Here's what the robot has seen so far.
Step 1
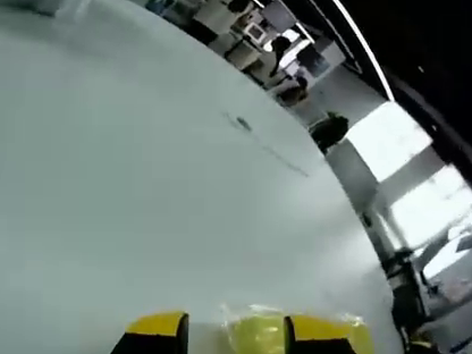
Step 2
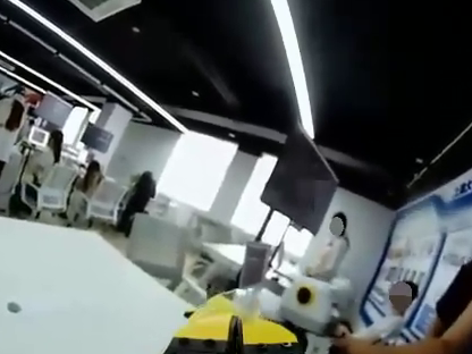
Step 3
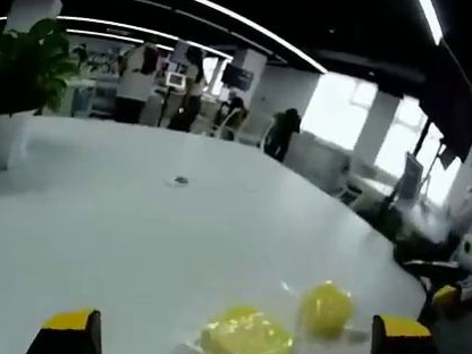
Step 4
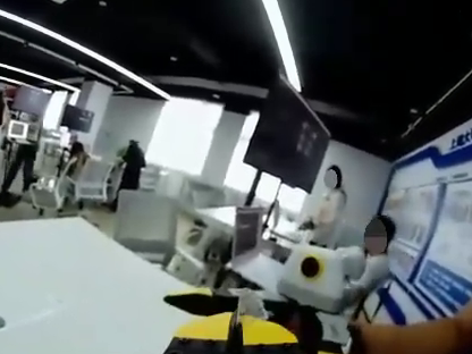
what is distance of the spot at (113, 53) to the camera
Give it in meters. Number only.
3.782
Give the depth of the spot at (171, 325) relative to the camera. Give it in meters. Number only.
0.582
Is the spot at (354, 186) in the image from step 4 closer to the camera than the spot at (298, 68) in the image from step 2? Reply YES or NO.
NO
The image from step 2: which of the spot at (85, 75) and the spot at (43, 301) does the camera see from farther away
spot at (85, 75)
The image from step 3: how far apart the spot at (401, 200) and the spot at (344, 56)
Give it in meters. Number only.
4.262
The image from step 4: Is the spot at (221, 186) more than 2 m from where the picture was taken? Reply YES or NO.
YES
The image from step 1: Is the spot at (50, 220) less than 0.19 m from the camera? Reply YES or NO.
YES
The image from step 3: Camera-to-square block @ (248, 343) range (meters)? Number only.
0.191
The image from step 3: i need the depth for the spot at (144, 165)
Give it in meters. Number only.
0.615
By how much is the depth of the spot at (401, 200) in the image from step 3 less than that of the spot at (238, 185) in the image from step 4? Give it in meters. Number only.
4.098
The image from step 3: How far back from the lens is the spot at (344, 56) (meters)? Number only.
3.993
